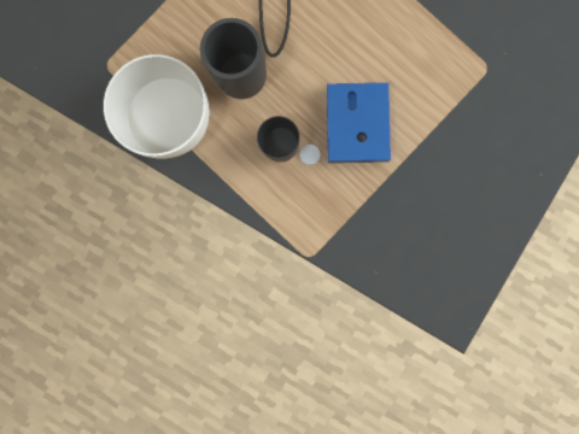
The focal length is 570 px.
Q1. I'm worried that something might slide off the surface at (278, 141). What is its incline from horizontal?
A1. 0°

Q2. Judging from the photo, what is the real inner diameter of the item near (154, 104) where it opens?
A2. 11.0 centimetres

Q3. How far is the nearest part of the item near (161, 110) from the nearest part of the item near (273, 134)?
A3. 6.1 centimetres

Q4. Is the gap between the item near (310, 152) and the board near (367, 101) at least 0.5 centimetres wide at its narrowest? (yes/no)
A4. Yes

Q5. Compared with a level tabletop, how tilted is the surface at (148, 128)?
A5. 0°

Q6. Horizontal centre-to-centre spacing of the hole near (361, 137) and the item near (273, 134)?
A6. 9.7 centimetres

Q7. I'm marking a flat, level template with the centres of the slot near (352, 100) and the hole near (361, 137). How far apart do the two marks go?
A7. 4.5 centimetres

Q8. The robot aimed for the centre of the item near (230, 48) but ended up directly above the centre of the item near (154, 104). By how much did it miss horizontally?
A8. 10.4 centimetres

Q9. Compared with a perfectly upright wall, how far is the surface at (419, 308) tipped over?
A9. 90°

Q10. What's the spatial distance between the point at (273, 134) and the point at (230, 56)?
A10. 10.9 centimetres

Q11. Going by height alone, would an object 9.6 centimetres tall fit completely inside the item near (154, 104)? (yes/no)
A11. No

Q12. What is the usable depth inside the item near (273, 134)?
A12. 4.5 centimetres

